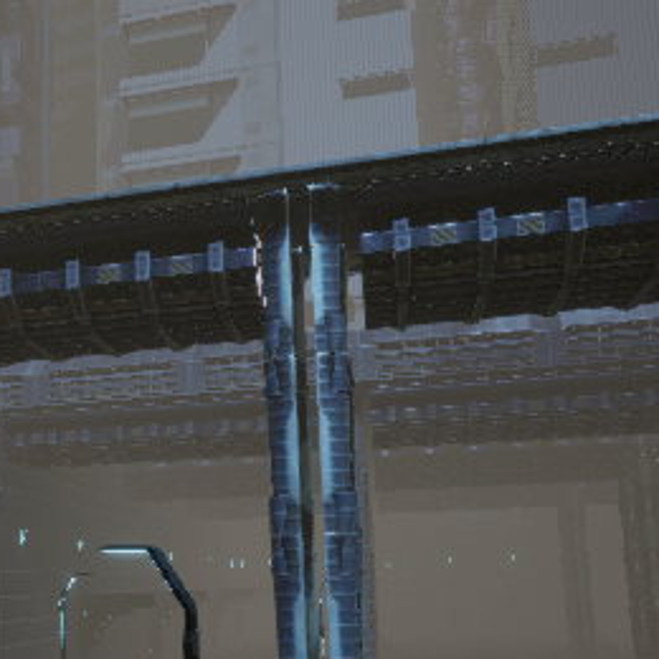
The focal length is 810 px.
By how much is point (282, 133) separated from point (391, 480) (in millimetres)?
28580

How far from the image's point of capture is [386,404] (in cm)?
2897

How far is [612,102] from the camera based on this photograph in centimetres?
5944

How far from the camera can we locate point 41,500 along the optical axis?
106 ft

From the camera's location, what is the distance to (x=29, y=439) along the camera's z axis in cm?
2924

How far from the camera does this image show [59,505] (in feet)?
112

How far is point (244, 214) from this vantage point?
47.7 feet

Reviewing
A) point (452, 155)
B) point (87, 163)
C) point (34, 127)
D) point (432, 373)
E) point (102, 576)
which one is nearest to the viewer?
point (452, 155)

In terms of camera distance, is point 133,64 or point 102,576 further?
point 133,64

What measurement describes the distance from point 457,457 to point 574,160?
98.8ft

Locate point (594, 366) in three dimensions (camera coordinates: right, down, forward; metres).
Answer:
(8.25, 1.46, 28.60)

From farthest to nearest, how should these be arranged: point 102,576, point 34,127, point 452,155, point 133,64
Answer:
point 133,64
point 34,127
point 102,576
point 452,155

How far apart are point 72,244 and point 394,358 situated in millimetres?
16104

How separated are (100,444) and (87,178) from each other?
54.9 meters

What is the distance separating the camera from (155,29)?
64773 millimetres

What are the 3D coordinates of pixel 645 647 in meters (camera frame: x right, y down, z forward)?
(14.99, 15.67, 41.00)

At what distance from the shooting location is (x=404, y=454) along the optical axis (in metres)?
43.0

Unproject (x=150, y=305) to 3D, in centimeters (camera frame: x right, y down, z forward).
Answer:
(-330, -41, 1469)

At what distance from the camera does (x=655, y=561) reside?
135 ft

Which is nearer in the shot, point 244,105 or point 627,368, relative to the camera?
point 627,368

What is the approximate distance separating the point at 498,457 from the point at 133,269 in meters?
31.7

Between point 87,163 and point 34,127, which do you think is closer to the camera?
point 34,127

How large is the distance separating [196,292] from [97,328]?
2.15m
